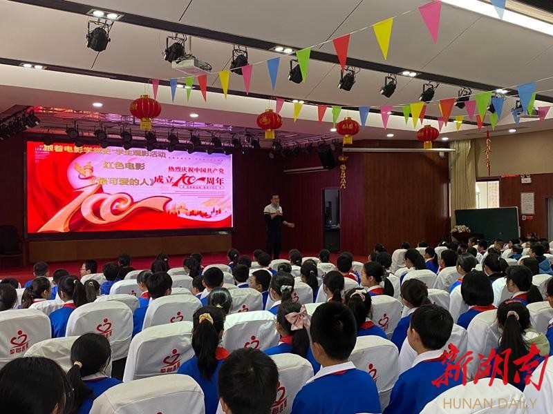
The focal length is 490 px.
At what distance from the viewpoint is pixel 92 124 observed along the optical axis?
10.4 m

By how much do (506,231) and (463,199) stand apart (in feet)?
5.55

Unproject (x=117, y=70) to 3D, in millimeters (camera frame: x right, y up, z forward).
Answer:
(-2082, 1793, 6363)

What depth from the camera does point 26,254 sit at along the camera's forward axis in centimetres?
1048

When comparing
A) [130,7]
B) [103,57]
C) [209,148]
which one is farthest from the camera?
[209,148]

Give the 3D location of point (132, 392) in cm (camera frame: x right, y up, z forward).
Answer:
(-47, -60, 157)

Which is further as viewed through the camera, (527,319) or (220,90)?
(220,90)

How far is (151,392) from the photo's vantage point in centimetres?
159

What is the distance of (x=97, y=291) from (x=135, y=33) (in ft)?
10.2

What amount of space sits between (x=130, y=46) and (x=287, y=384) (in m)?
5.13

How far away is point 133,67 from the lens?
630cm

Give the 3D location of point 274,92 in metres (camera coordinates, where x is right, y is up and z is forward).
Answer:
(-0.04, 1.84, 7.77)

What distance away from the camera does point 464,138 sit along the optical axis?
12609mm

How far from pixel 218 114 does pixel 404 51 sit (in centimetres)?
354

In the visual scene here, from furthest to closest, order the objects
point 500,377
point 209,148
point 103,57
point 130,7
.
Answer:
1. point 209,148
2. point 103,57
3. point 130,7
4. point 500,377

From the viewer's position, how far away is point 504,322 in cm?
245

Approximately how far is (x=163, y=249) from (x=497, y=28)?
29.4 feet

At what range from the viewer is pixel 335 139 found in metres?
12.1

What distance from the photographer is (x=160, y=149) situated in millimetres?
11594

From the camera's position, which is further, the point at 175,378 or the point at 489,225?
the point at 489,225

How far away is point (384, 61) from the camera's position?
650 cm

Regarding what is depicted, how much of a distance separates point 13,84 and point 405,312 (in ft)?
19.6

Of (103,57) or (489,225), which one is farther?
(489,225)
